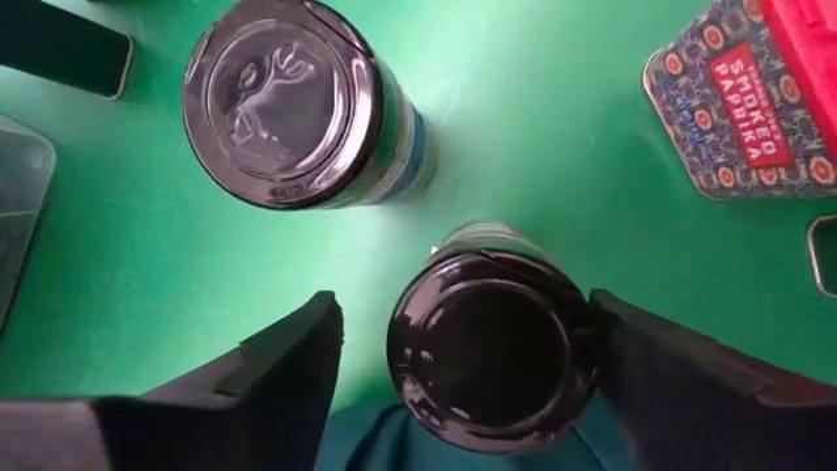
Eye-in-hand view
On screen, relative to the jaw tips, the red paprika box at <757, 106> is higher.
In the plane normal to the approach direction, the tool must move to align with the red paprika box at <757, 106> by 8.3 centimetres right and 5.0 centimetres up.
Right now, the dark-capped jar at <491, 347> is 2.7 centimetres from the gripper tips.
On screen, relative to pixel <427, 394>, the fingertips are higher.
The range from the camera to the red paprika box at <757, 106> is 11.6 centimetres.
